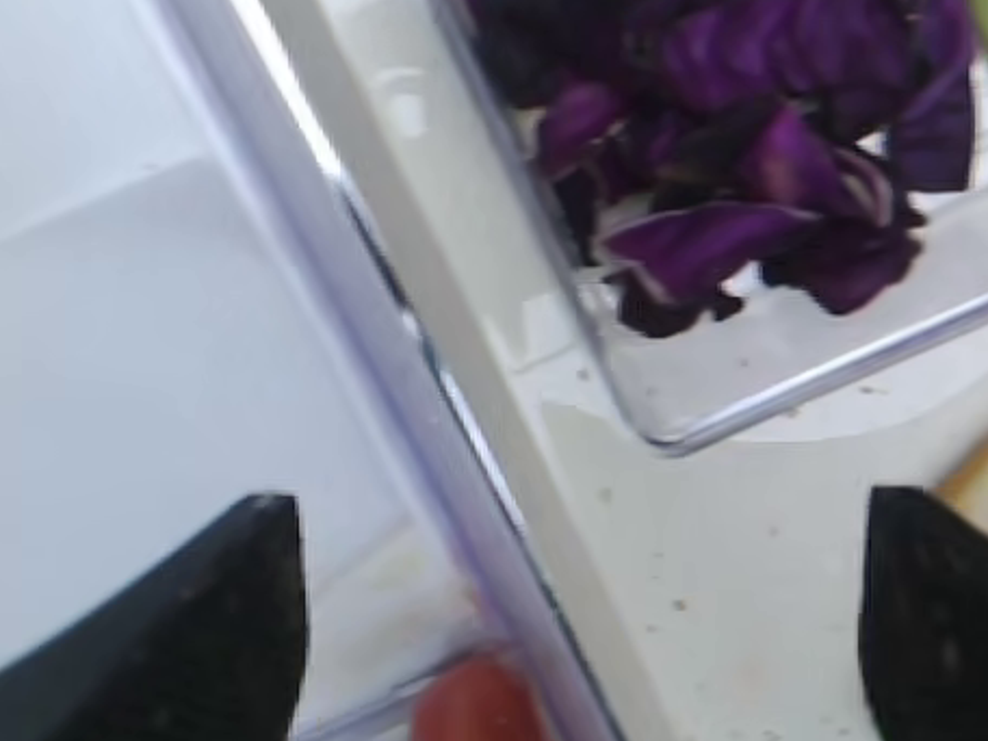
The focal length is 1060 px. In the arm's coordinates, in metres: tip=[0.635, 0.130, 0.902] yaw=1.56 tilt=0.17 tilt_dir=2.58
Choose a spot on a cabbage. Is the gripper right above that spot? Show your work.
Cabbage: pixel (750, 70)
Spot straight below the gripper: (530, 332)
Offset right in the image ≈ 0.039 m
Offset up in the image ≈ 0.055 m
Image right, in the arm's axes = (cos(yaw), sin(yaw)) = (cos(1.56), sin(1.56)) = (0.011, 1.000)
Image up, in the arm's axes = (-sin(yaw), cos(yaw)) = (-1.000, 0.011)
Move = offset right × image right + offset up × image up = 0.039 × (0.011, 1.000) + 0.055 × (-1.000, 0.011) = (-0.055, 0.040) m
Target = tip + move = (0.635, 0.130) + (-0.055, 0.040) = (0.580, 0.170) m
Length of the move = √((-0.055)² + 0.040²) = 0.068 m
Lined up (within 0.02 m)? 0.068 ≥ 0.02, so no
